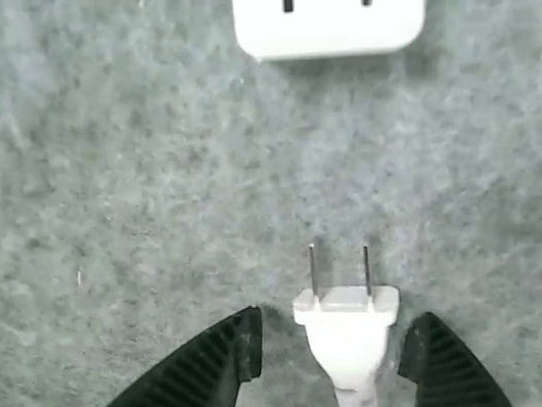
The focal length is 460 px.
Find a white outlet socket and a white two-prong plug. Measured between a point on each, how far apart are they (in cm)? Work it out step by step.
White outlet socket: pixel (330, 23), depth ≈ 7.3 cm
White two-prong plug: pixel (349, 329), depth ≈ 11.2 cm
Offset in the image plane ≈ 5.6 cm
Depth offset = 11.2 - 7.3 = 3.9 cm
Total distance = √(offset in the image plane² + depth offset²) = √(5.6² + 3.9²) = 6.8 cm
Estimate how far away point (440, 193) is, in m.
0.106
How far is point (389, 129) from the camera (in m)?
0.101
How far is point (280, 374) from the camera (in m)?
0.133
